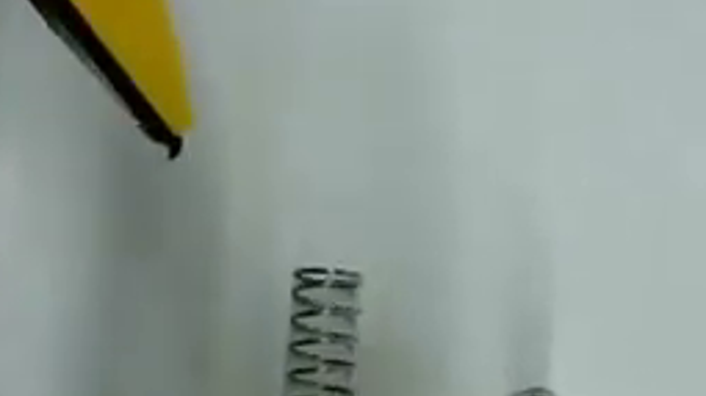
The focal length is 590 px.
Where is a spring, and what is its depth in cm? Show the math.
Position in the image: (328, 294)
Opposite edges: (286, 383), (352, 388)
Size in the image = sqrt((352 - 286)^2 + (388 - 383)^2) = 66 px
Physical size: about 1.5 cm
Depth = focal length * physical size / size in the image = 590 * 1.5 / 66 = 13.4 cm
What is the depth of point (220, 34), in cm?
15.6
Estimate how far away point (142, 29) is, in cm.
8.6
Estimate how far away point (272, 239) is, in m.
0.140
